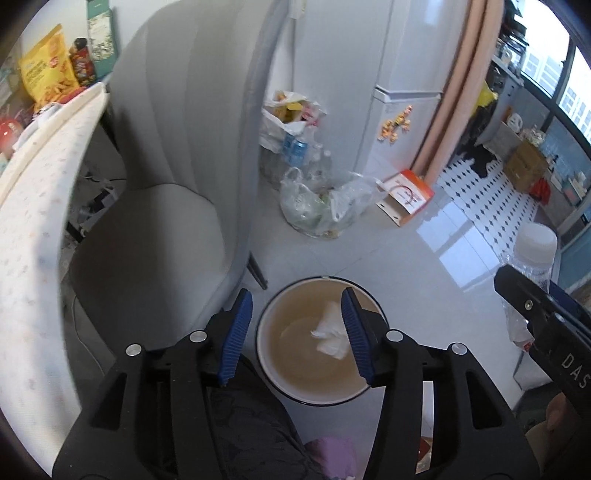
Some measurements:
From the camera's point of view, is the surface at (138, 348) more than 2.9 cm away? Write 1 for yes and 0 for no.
1
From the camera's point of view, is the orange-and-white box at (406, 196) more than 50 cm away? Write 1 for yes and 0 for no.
1
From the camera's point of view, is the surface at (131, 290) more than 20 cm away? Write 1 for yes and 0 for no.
1
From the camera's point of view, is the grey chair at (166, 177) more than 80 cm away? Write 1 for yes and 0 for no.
0
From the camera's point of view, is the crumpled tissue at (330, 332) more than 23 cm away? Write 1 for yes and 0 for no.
1
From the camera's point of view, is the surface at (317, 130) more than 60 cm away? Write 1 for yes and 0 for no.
1
